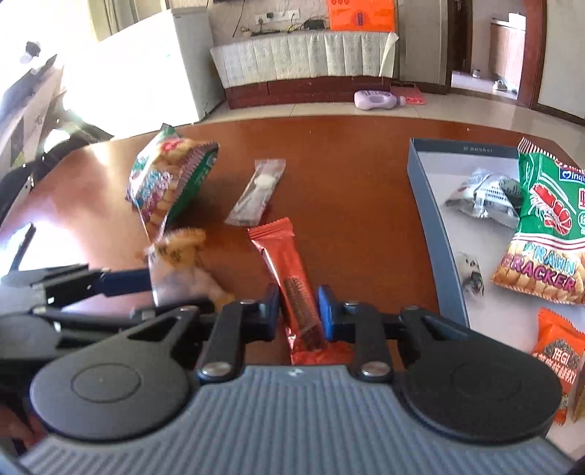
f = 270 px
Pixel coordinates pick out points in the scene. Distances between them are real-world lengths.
Between the spot at <446, 73> and the spot at <302, 117>, the distance is 1.976 m.
The spot at <112, 327> sits 0.096 m from the camera.
Between the spot at <302, 117> and the spot at <425, 230>, the one closer to the camera is the spot at <425, 230>.
The photo places the spot at <115, 308> at a depth of 0.183 m.
The depth of the spot at <446, 73> exceeds that of the spot at <154, 73> by 0.216 m.
The range from the camera to the spot at <448, 29> is 1.383 m.
